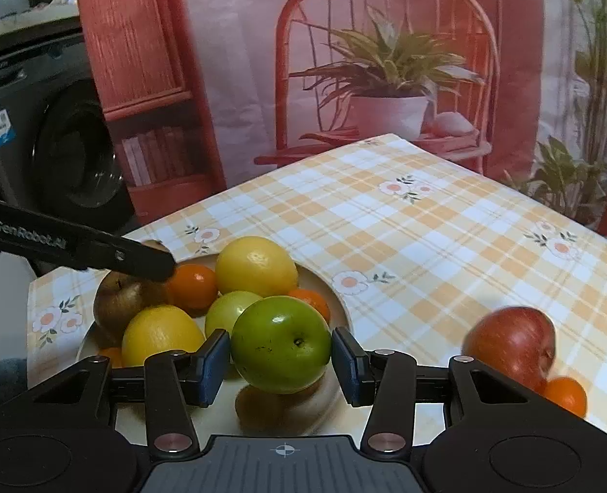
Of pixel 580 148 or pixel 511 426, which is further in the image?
pixel 580 148

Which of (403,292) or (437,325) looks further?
(403,292)

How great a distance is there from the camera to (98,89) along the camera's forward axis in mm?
541

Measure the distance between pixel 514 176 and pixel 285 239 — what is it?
1.914ft

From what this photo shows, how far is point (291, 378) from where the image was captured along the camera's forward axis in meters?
0.129

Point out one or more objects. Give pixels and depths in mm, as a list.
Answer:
- plate (332, 299): 249 mm
- green apple (280, 344): 129 mm

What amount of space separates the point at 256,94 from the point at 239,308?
0.475m

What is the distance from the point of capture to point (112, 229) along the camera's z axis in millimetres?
1015

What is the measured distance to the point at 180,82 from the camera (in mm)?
554

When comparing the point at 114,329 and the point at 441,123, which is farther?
the point at 441,123

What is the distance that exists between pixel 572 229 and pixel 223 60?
1.865 feet

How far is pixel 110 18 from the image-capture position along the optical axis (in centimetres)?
46.5

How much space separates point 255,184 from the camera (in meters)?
0.473

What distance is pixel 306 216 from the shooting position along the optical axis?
39.1cm

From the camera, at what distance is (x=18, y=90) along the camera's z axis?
620 mm

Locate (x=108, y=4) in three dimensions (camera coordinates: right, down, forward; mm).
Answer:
(-325, -418, 449)

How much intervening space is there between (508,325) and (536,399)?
0.129m

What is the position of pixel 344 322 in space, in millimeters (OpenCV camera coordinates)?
(27, 49, 231)
